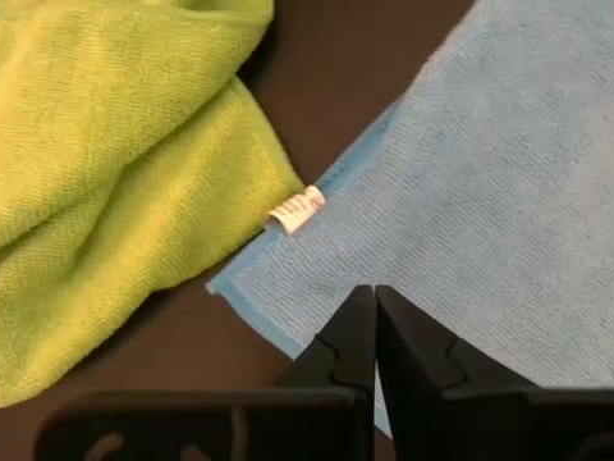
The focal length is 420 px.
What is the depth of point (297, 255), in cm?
17.0
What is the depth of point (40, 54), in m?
0.153
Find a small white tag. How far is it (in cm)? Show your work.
Pixel: (296, 211)
Edges: (279, 223), (322, 193)
Apparent size = √((322 - 279)² + (223 - 193)²) = 52 px
Actual size ≈ 2.1 cm
Distance = focal length × actual size / apparent size = 420 × 2.1 / 52 = 17.0 cm
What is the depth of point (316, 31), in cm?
18.3
